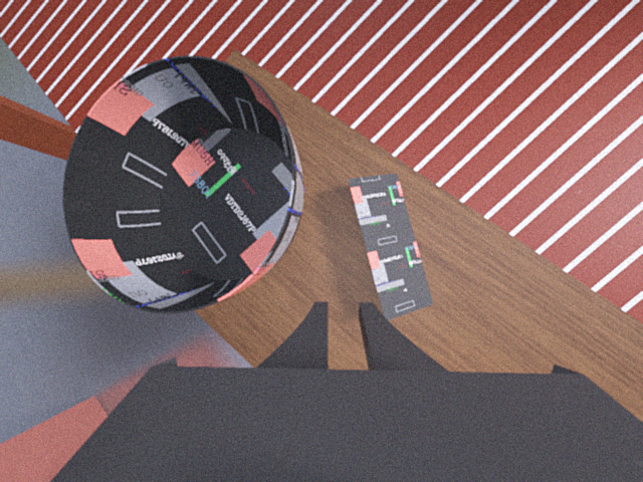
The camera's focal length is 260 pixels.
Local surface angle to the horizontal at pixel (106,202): 81°
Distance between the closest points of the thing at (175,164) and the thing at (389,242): 43 millimeters
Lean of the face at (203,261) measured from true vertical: 90°
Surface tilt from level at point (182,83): 83°
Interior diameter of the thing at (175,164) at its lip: 208 millimeters
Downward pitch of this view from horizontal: 79°
